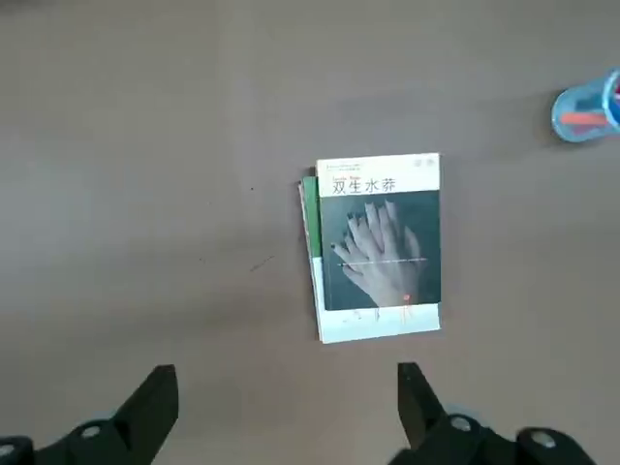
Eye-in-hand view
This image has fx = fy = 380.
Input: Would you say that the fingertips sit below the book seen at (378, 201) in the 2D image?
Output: Yes.
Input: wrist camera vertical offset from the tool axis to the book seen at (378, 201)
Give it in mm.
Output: Up by 58 mm.
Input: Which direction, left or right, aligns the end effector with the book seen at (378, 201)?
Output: Right.
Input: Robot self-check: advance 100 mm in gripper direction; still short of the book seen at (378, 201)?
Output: Yes.
